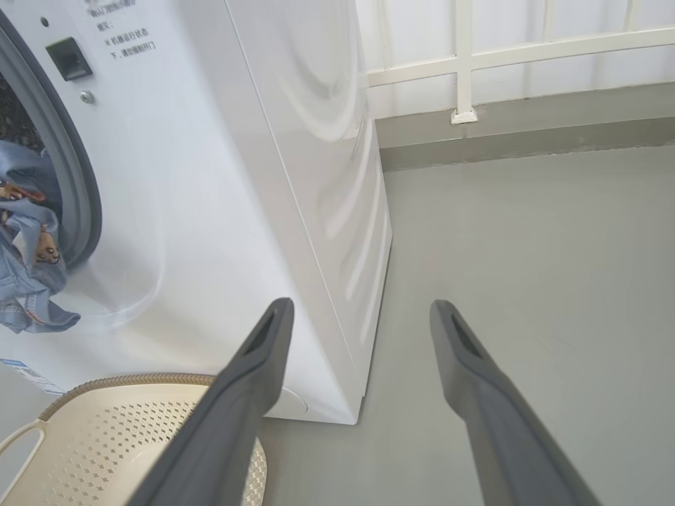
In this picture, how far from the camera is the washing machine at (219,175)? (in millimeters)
213 mm
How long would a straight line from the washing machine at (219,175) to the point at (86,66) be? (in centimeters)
10.2 cm
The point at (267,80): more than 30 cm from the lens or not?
No
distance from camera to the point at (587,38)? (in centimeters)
72.2 cm
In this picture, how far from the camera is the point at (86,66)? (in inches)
8.1 in
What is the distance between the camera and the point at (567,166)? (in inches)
28.0 in
